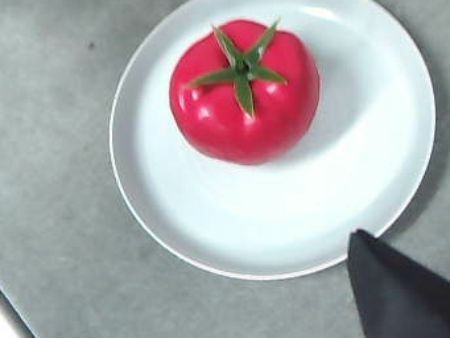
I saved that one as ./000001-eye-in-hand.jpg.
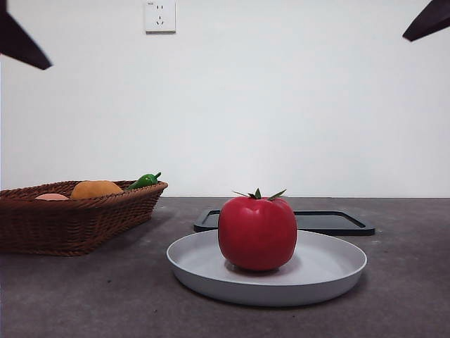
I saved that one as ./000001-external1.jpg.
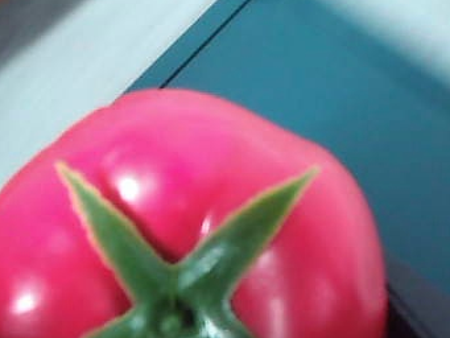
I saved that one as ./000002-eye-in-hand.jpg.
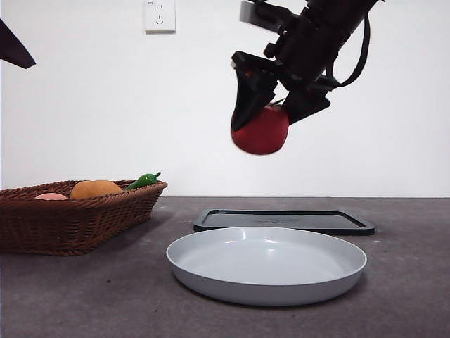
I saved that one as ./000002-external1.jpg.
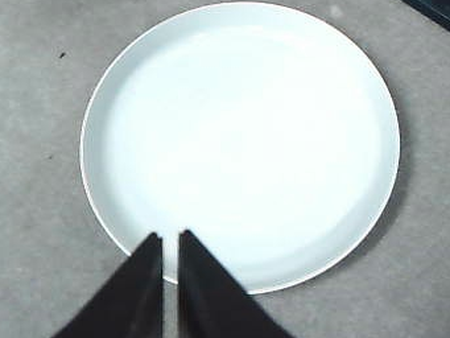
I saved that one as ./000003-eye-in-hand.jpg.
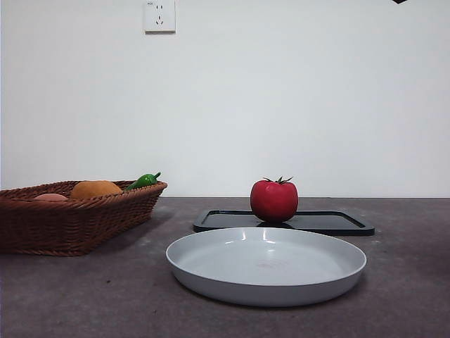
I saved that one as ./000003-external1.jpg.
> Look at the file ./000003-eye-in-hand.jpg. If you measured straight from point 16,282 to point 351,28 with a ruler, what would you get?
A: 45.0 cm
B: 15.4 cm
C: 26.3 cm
C
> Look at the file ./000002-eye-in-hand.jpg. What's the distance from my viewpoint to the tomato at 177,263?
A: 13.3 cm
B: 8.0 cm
B
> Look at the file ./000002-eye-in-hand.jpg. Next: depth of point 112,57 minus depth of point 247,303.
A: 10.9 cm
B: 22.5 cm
B
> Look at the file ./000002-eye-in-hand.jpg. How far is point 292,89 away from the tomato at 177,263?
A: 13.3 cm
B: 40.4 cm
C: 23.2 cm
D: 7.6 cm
C
